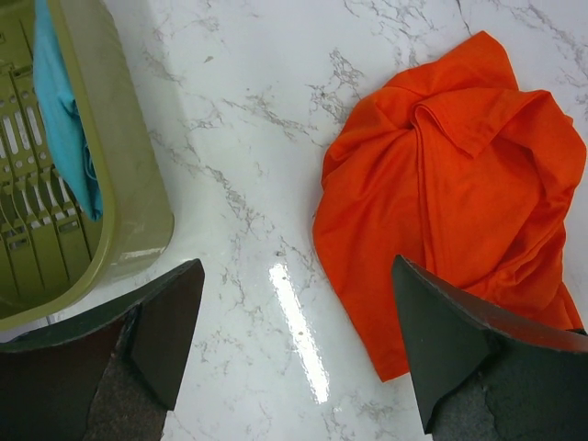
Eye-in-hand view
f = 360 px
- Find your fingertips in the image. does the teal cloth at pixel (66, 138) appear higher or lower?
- Higher.
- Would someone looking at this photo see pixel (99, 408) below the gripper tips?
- Yes.
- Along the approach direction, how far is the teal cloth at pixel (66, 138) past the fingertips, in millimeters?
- 172 millimeters.
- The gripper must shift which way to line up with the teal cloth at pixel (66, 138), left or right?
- Left.
